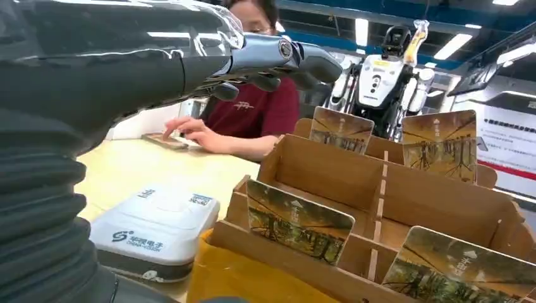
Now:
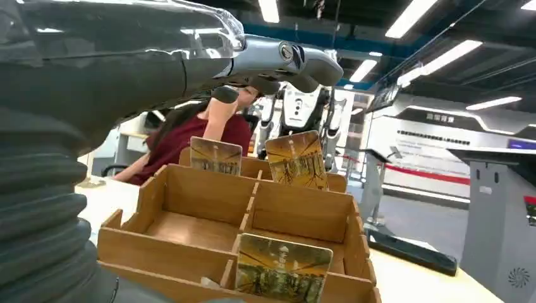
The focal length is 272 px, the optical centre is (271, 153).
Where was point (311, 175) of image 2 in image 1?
[455, 164]
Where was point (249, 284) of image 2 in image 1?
[404, 283]
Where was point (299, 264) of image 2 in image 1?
[487, 276]
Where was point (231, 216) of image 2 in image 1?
[350, 198]
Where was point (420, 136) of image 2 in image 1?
[514, 128]
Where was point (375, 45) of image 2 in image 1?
[473, 16]
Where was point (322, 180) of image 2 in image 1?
[469, 172]
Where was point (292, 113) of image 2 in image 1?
[367, 91]
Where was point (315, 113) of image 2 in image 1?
[394, 93]
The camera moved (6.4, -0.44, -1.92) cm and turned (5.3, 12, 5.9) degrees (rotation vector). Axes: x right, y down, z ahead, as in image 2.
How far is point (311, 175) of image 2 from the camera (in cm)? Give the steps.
Same point in image 1: (455, 164)
Lens distortion: small
With the camera's turn undone = (455, 164) rotated by (-5.3, -12, -5.9) degrees = (383, 173)
Shift in x = 383 - 311 = 72 px
Pixels from centre = 383 - 271 = 112 px
Depth = (focal length * move right - pixels from centre * move ahead) / shift = (272 * 6.4 - 112 * (-1.92)) / 72 = (1740.8 - (-215.04)) / 72 = 1955.84 / 72 = 27.2 cm
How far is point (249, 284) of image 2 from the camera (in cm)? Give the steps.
Same point in image 1: (404, 283)
Lens distortion: small
With the camera's turn undone = (404, 283) rotated by (-5.3, -12, -5.9) degrees = (356, 292)
Shift in x = 356 - 249 = 107 px
Pixels from centre = 356 - 271 = 85 px
Depth = (focal length * move right - pixels from centre * move ahead) / shift = (272 * 6.4 - 85 * (-1.92)) / 107 = (1740.8 - (-163.2)) / 107 = 1904 / 107 = 17.8 cm
